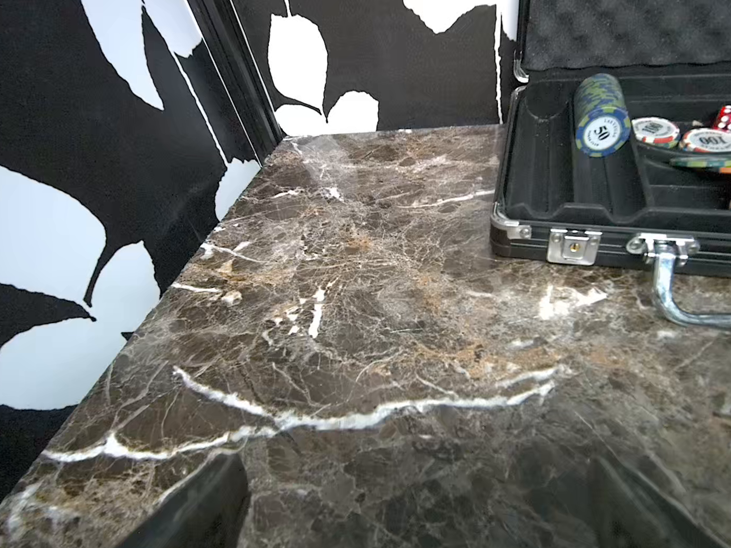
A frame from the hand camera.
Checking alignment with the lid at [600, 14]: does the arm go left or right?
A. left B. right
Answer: B
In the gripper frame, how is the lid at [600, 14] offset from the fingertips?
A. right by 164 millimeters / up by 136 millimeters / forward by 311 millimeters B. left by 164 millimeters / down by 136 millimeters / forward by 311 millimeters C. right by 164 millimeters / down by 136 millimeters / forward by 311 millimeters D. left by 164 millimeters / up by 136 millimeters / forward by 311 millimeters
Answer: A
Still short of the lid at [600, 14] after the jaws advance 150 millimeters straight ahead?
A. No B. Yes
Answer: B
